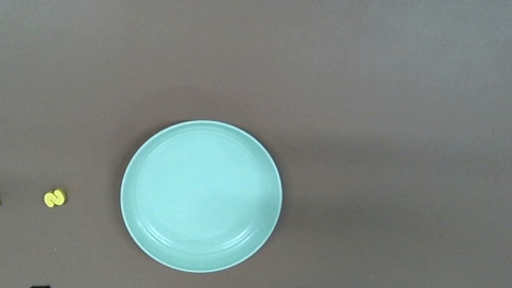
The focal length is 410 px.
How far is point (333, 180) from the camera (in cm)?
53.2
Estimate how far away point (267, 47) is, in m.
0.487
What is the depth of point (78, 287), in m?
0.557
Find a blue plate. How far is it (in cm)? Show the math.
Pixel: (200, 184)
Edges: (121, 197), (282, 197)
Size in the image = 282 - 121 = 161 px
Real size: about 19.7 cm
Distance = focal length * real size / size in the image = 410 * 19.7 / 161 = 50.2 cm
